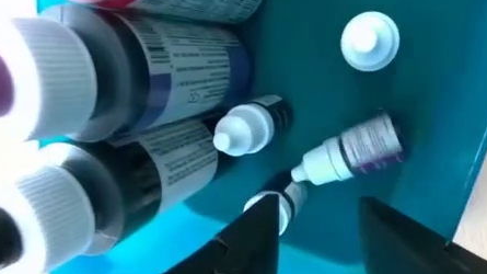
Query: Figure out the distance from the fingertips to the tiny bottle at <348, 153>. Give it in centimeters. Leave out the unit.
Result: 3.3
